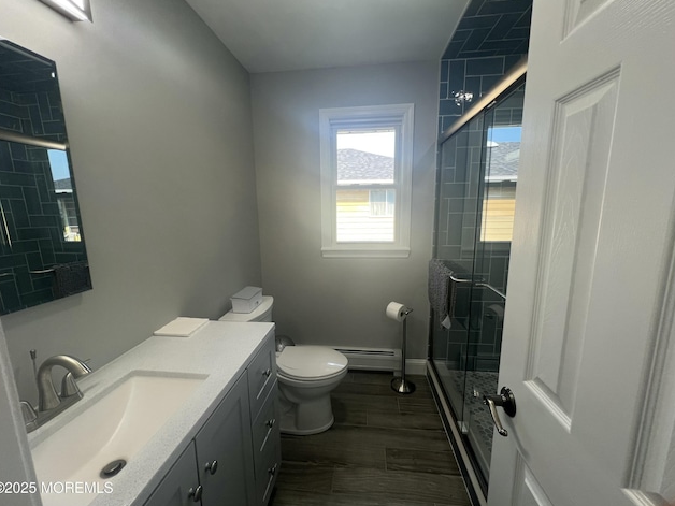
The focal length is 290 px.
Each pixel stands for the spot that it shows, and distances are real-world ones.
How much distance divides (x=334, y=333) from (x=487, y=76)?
7.43 ft

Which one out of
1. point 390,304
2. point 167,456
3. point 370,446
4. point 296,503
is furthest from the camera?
point 390,304

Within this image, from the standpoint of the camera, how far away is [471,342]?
6.05 ft

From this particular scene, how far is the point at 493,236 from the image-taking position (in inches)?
64.8

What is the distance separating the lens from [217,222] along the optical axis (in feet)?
5.97

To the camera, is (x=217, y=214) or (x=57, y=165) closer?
(x=57, y=165)

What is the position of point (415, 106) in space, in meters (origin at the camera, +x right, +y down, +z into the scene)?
(0.59, -1.11, 2.17)

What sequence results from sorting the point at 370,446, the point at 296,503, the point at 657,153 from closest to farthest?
1. the point at 657,153
2. the point at 296,503
3. the point at 370,446

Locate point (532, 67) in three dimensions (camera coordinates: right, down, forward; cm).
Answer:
(46, -44, 68)

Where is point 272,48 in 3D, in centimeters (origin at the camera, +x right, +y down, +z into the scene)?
(-44, -139, 195)

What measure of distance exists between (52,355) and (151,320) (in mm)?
406

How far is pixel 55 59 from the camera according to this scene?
90 cm

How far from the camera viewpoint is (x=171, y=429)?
77 centimetres

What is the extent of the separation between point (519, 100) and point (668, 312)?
1307 mm

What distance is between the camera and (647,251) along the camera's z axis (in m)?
0.38

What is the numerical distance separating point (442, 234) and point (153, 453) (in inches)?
81.9

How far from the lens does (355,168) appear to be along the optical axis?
7.77 ft

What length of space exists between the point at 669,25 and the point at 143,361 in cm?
154

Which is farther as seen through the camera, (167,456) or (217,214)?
(217,214)

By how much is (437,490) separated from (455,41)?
8.67 ft

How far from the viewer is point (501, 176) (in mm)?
1570

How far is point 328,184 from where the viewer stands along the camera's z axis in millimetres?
2339

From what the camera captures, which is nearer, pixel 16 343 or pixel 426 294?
pixel 16 343
